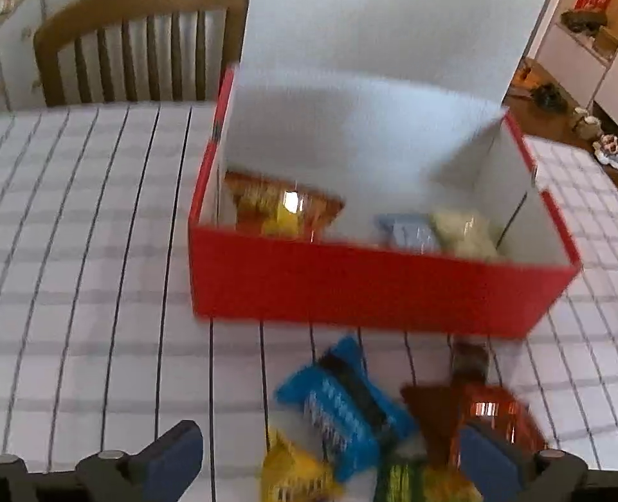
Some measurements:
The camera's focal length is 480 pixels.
**Question:** Can you see whether the spot at (x=397, y=169) or the spot at (x=58, y=369) is farther from the camera?
**Answer:** Probably the spot at (x=397, y=169).

**Question:** Can you tell how far the spot at (x=17, y=471) is from the camera?
**Answer:** Estimated at 0.074 m.

**Question:** Which of the spot at (x=523, y=34) and the spot at (x=120, y=116) is at the greater distance from the camera?
**Answer:** I think the spot at (x=523, y=34).

